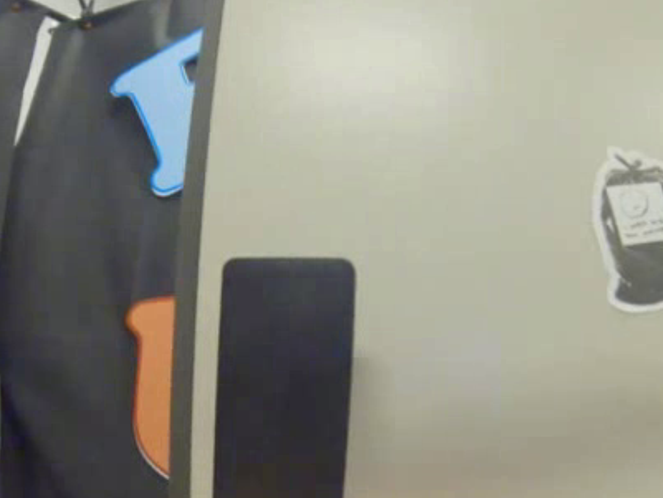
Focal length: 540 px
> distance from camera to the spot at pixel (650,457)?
about 0.120 m
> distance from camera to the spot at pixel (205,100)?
about 0.181 m
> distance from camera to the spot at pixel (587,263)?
about 0.140 m
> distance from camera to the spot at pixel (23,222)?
about 0.727 m
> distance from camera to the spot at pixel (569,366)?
about 0.133 m
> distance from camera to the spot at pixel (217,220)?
about 0.161 m
